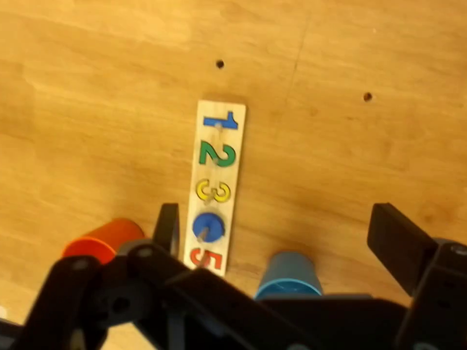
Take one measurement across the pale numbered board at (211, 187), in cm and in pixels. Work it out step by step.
True span ≈ 5.4 cm
Endpoints: (191, 185), (236, 190)
Span in the image = √((236 - 191)² + (190 - 185)²) = 45 px
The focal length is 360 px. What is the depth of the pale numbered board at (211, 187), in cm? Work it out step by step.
Depth = focal length · true span / span in the image = 360 · 5.4 / 45 = 43.2 cm
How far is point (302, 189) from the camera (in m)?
0.40
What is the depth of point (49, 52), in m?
0.43
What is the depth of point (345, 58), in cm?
35.9
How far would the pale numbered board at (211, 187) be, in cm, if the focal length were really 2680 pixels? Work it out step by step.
Depth = focal length · true span / span in the image = 2680 · 5.4 / 45 = 321.6 cm
